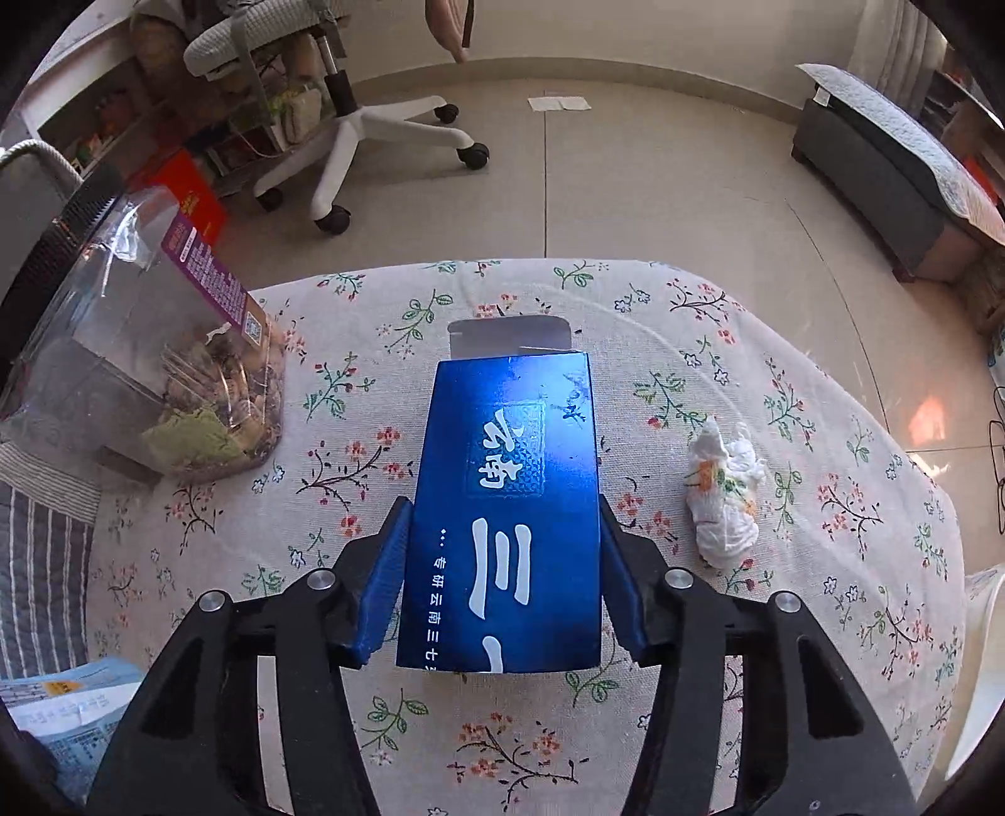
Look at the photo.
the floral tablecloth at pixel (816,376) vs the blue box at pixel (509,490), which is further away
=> The floral tablecloth.
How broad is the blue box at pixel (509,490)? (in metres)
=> 0.053 metres.
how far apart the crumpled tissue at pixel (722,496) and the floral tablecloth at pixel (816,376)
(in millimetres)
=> 144 millimetres.
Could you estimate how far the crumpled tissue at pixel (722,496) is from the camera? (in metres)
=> 0.125 metres.
